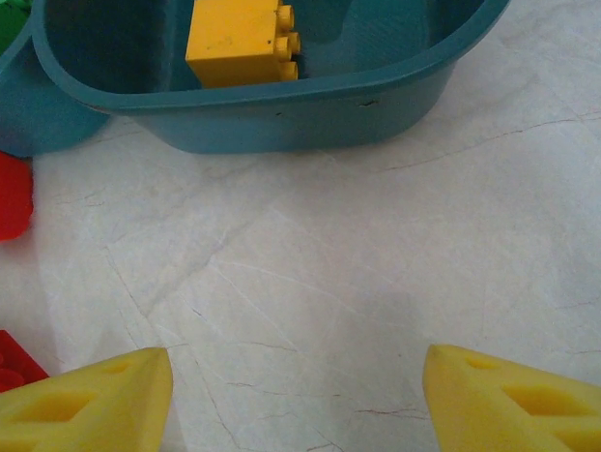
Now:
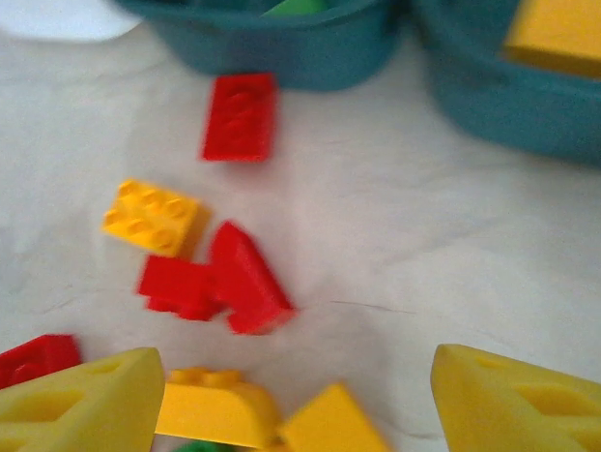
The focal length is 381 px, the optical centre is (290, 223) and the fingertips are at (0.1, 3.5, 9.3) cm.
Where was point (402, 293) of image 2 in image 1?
[173, 327]
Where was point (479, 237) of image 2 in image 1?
[234, 247]
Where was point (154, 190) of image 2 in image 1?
out of view
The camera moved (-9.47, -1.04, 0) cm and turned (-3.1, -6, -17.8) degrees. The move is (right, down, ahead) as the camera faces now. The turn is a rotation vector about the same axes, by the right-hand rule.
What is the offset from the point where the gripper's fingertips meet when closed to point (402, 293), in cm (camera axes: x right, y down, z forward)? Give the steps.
In image 1: (173, 327)
Lens distortion: small
Without the rotation = (173, 327) rotated by (3.1, 6, 17.8) degrees = (194, 270)
Parallax in x = 194 - 402 = -208 px
Pixels from centre = 194 - 290 = -96 px
Depth = (focal length * move right - pixels from centre * move ahead) / parallax = (381 * (-9.47) - (-96) * 0) / (-208) = (-3608.07 - 0) / (-208) = -3608.07 / (-208) = 17.3 cm
Right of the camera = (x - centre x) * depth / focal length = (402 - 290) * 17.3 / 381 = 5.1 cm
Down from the camera = (y - centre y) * depth / focal length = (293 - 223) * 17.3 / 381 = 3.2 cm
From the fingertips = (right, down, depth) - fingertips = (5.1, 3.2, 17.3) - (0.1, 3.5, 9.3) = (5.0, -0.3, 8.0) cm
Would closing now pinch that exact spot? no
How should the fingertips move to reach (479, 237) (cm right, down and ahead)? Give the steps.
In image 1: (234, 247)
Lens distortion: small
Without the rotation = (234, 247) rotated by (3.1, 6, 17.8) degrees = (272, 215)
Parallax in x = 272 - 479 = -207 px
Pixels from centre = 272 - 290 = -18 px
Depth = (focal length * move right - pixels from centre * move ahead) / parallax = (381 * (-9.47) - (-18) * 0) / (-207) = (-3608.07 - 0) / (-207) = -3608.07 / (-207) = 17.4 cm
Right of the camera = (x - centre x) * depth / focal length = (479 - 290) * 17.4 / 381 = 8.6 cm
Down from the camera = (y - centre y) * depth / focal length = (237 - 223) * 17.4 / 381 = 0.6 cm
From the fingertips = (right, down, depth) - fingertips = (8.6, 0.6, 17.4) - (0.1, 3.5, 9.3) = (8.5, -2.9, 8.1) cm
Would closing now pinch that exact spot? no
